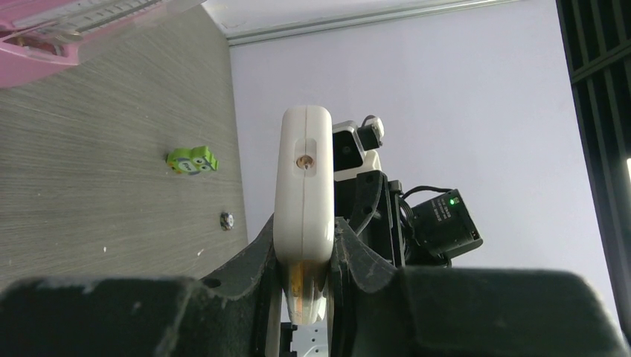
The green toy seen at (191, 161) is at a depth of 0.51 metres.
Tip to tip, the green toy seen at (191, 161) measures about 0.08 metres.
